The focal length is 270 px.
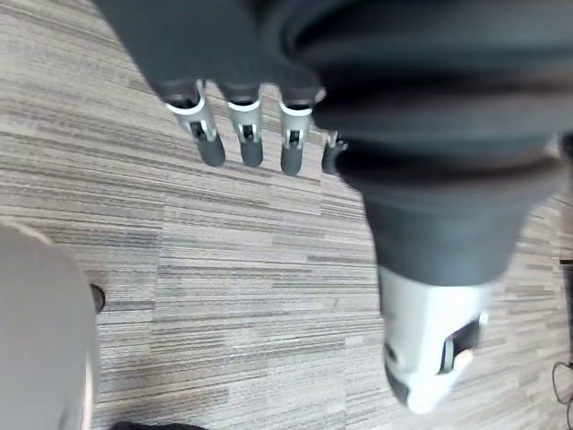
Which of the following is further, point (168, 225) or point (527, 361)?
point (527, 361)

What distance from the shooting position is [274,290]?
0.66 meters

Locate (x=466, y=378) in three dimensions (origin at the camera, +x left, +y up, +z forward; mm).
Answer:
(-570, -513, 899)

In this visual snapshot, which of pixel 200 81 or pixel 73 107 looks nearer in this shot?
pixel 200 81

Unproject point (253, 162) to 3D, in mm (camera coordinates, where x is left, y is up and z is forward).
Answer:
(31, 46, 205)

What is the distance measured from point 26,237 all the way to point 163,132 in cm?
47.0

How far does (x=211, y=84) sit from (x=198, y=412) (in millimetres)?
733

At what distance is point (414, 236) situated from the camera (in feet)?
0.23

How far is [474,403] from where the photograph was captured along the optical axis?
2.943 feet

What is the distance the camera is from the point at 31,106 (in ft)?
1.64

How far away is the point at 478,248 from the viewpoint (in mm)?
66

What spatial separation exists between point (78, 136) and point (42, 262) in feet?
1.55

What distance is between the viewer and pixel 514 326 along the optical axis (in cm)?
105.8

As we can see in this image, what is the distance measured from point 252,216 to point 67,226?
0.35 meters

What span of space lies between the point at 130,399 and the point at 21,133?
523 millimetres

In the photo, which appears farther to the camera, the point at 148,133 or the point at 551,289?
the point at 551,289

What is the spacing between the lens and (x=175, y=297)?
1.831 ft

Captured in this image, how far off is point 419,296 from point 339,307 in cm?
69.1

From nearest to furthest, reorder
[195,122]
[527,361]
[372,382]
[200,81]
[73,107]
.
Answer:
[200,81], [195,122], [73,107], [372,382], [527,361]

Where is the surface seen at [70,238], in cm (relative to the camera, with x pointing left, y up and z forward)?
(41.0, -2.8, 49.6)

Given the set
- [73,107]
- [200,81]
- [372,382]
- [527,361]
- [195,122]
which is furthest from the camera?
[527,361]

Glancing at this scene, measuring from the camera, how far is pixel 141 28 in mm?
70

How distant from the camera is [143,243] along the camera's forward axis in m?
0.55
